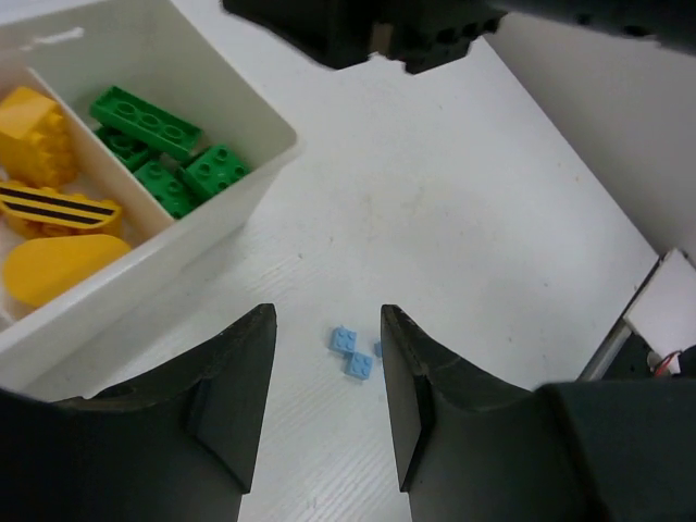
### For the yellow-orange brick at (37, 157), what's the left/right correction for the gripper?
16.4 centimeters left

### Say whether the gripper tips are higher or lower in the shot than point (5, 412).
Higher

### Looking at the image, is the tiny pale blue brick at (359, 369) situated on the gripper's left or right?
Right

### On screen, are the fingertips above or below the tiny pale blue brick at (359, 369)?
Above

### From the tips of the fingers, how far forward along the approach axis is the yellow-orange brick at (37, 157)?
11.0 centimeters

